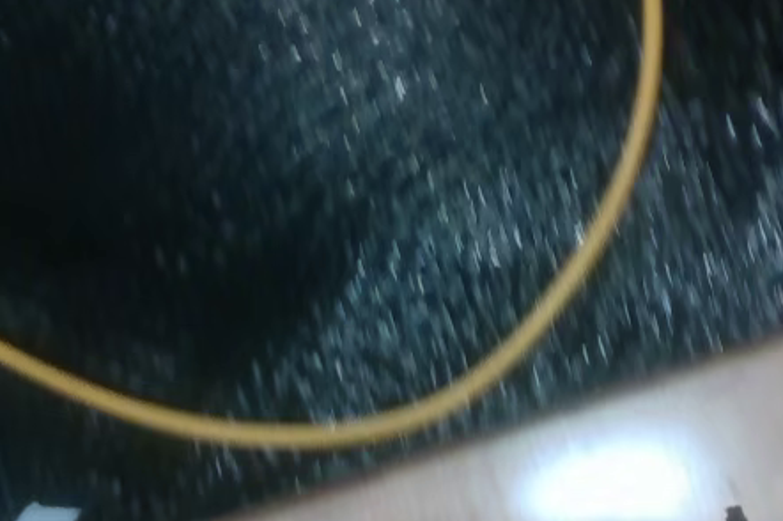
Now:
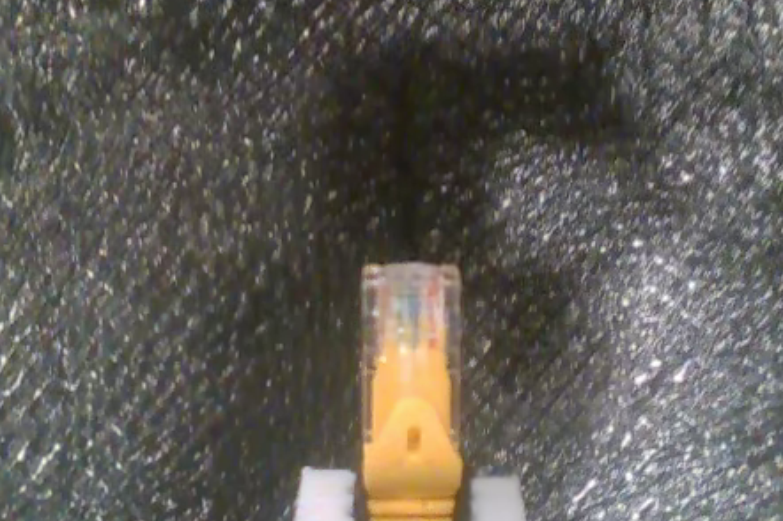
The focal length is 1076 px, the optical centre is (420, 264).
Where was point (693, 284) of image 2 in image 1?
out of view
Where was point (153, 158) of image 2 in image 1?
out of view
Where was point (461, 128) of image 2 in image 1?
out of view
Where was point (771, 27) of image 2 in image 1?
out of view
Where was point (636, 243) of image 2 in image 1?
out of view
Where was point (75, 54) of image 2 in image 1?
out of view
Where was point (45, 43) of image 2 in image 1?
out of view
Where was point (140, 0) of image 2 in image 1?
out of view
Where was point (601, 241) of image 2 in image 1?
out of view
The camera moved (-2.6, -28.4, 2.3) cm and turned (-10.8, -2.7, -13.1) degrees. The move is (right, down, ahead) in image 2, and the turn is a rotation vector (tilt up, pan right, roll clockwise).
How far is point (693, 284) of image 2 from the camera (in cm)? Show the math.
Match in image 1: out of view, so can't triangulate
Depth by eye ≈ 36.8 cm
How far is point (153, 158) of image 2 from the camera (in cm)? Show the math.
Match in image 1: out of view, so can't triangulate
Depth by eye ≈ 38.7 cm
